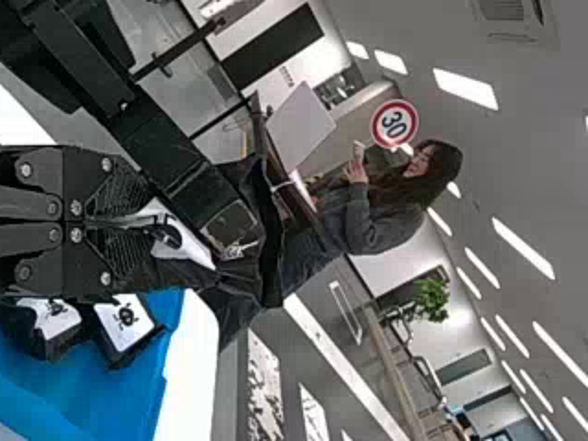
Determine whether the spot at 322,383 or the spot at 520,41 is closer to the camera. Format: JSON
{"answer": "spot at 520,41"}
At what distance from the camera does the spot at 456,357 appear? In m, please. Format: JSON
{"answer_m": 7.7}
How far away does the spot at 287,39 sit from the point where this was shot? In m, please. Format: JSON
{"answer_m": 6.6}
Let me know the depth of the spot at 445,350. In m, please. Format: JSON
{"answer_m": 7.7}
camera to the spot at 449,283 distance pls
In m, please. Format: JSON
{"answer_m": 7.7}
